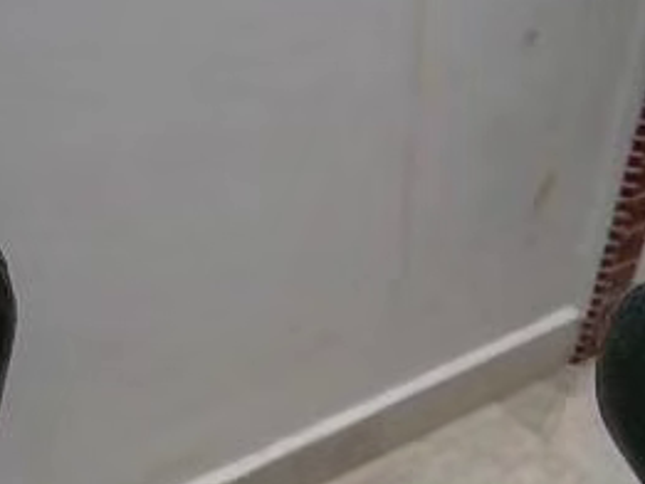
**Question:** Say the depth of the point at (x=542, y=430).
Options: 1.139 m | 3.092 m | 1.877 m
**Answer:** 1.139 m

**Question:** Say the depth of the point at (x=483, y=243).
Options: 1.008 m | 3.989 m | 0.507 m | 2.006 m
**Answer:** 1.008 m

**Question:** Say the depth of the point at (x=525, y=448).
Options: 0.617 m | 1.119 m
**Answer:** 1.119 m

